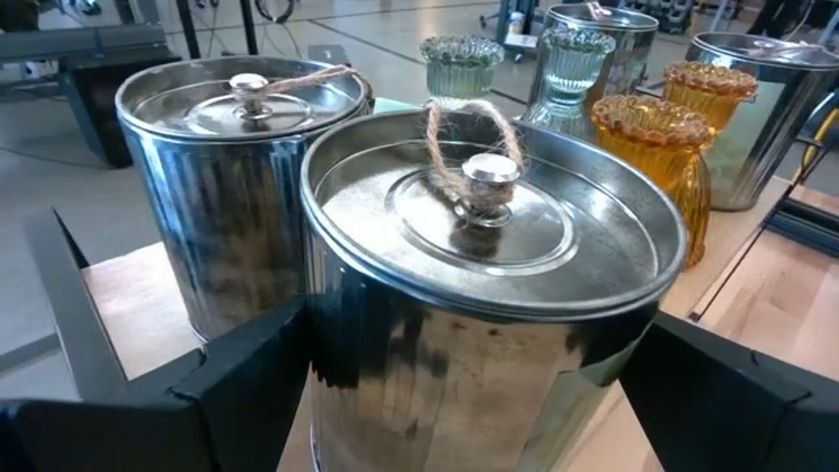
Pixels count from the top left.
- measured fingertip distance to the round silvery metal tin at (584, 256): 1.5 inches
